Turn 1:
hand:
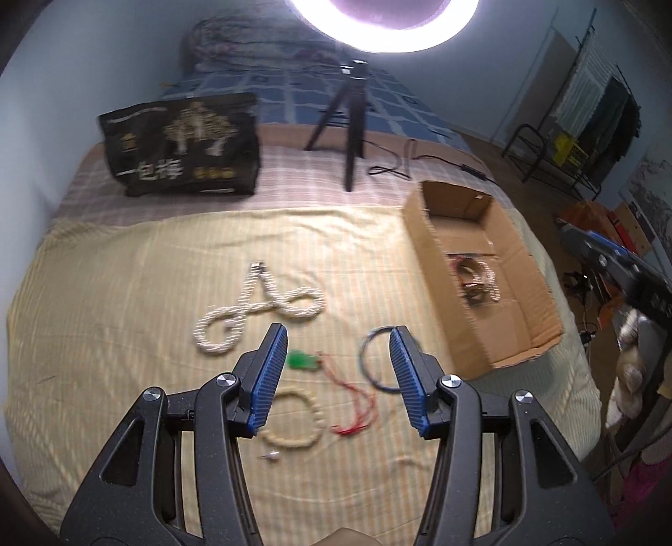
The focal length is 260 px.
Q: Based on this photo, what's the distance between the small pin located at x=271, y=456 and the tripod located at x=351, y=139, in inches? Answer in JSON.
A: {"value_in": 16.0}
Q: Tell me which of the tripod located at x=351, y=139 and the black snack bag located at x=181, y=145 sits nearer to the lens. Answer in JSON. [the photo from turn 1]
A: {"value": "black snack bag"}
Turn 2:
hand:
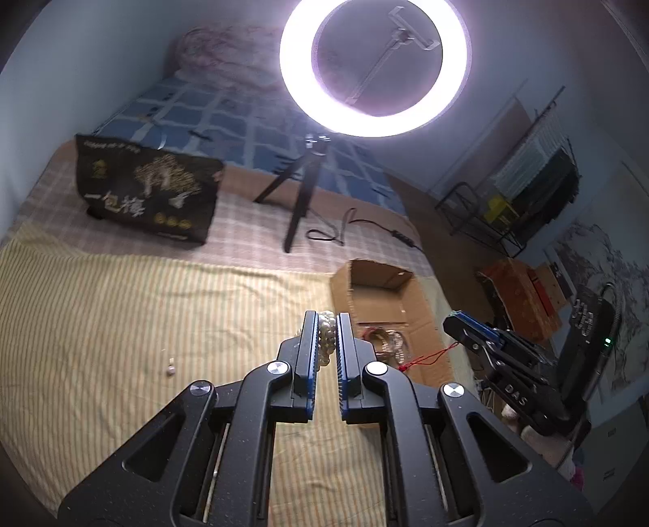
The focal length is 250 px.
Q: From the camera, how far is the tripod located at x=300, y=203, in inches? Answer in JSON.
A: {"value_in": 16.1}
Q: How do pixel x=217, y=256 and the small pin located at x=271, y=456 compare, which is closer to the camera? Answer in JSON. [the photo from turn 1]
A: {"value": "small pin located at x=271, y=456"}
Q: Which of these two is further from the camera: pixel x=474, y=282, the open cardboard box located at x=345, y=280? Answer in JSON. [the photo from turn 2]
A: {"value": "pixel x=474, y=282"}
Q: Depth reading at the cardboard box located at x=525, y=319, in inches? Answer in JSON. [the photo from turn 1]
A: {"value_in": 11.9}
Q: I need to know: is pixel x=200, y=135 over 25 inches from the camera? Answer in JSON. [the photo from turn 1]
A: {"value": false}
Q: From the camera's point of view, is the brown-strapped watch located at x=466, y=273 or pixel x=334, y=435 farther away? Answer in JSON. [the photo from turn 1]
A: {"value": "brown-strapped watch located at x=466, y=273"}
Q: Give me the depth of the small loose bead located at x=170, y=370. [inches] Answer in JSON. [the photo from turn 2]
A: {"value_in": 8.9}
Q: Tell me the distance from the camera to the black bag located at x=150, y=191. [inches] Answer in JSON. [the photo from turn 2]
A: {"value_in": 10.6}
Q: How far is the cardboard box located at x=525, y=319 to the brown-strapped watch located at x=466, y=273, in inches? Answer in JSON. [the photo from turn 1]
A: {"value_in": 4.8}
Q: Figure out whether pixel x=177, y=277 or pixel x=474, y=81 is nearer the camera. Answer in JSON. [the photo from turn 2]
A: {"value": "pixel x=177, y=277"}
